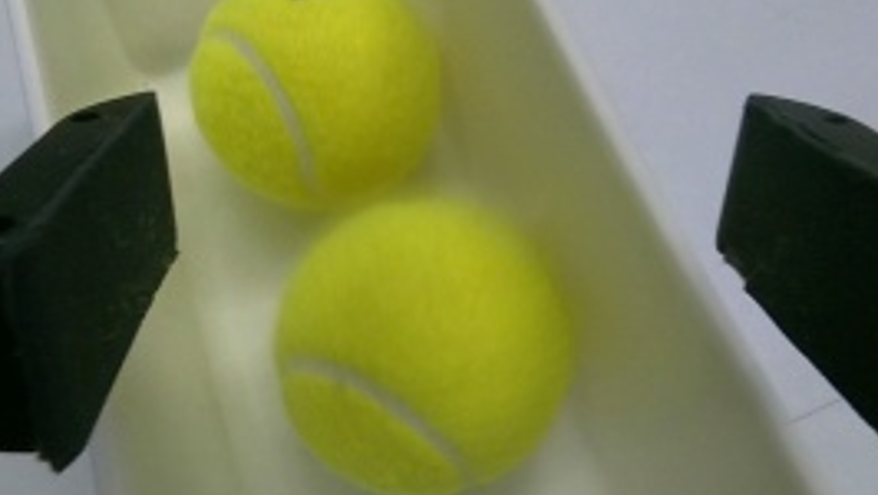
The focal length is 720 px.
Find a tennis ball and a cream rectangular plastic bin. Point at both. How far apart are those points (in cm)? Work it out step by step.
Tennis ball: at (424, 338), depth ~ 14.8 cm
Cream rectangular plastic bin: at (691, 480), depth ~ 13.5 cm
Offset in the image plane ~ 5.6 cm
Depth offset = 14.8 - 13.5 = 1.3 cm
Distance = sqrt(offset in the image plane**2 + depth offset**2) = sqrt(5.6**2 + 1.3**2) = 5.7 cm
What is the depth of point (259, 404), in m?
0.194
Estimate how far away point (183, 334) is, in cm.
18.5
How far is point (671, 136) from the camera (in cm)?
23.2
